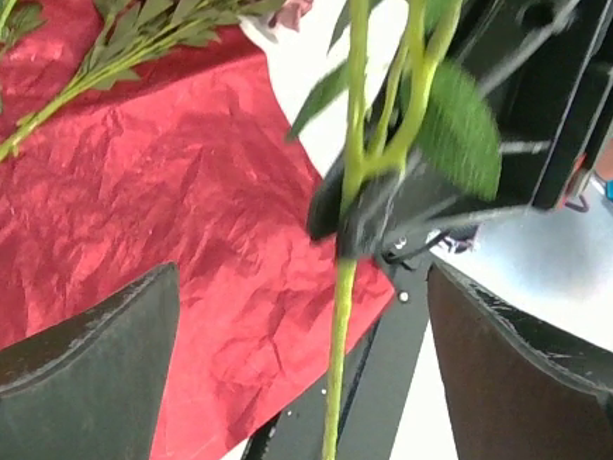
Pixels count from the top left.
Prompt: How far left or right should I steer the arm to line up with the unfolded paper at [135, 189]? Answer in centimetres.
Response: left 13.0

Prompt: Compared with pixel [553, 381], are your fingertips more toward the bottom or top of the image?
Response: top

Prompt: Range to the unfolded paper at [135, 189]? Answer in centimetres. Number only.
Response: 42.0

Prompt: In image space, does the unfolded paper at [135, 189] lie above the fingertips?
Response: yes

